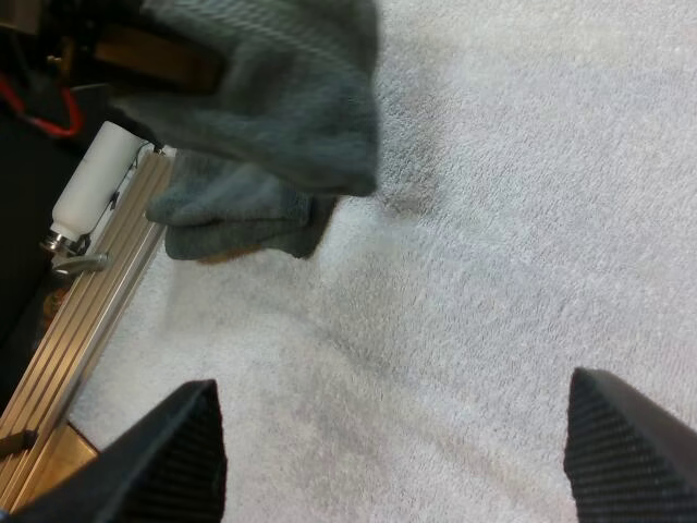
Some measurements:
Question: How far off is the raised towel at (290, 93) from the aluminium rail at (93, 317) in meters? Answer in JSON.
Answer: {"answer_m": 0.354}

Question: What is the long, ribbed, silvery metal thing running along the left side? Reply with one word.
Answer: Rail

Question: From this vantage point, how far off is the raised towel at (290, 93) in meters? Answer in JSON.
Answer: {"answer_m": 0.325}

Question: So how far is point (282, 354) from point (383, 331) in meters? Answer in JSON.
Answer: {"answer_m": 0.086}

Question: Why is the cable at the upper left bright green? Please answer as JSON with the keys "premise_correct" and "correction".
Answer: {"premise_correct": false, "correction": "The cable at the upper left is red, not bright green."}

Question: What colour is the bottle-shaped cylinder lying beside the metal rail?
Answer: White

